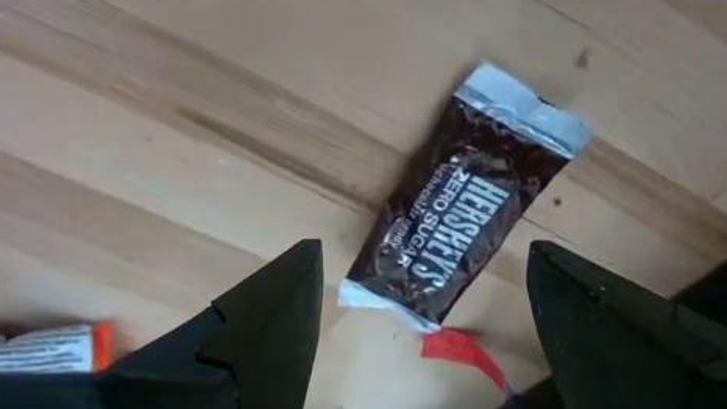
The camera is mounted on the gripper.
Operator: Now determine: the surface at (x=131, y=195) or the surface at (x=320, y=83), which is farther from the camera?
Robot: The surface at (x=131, y=195).
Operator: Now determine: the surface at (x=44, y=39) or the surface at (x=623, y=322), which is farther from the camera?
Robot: The surface at (x=44, y=39).
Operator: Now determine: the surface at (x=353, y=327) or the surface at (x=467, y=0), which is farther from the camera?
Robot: The surface at (x=353, y=327).
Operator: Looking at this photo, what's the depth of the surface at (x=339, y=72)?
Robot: 0.115 m.
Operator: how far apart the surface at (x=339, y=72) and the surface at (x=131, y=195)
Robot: 0.075 m.
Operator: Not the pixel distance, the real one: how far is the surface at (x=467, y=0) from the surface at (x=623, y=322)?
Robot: 0.067 m.
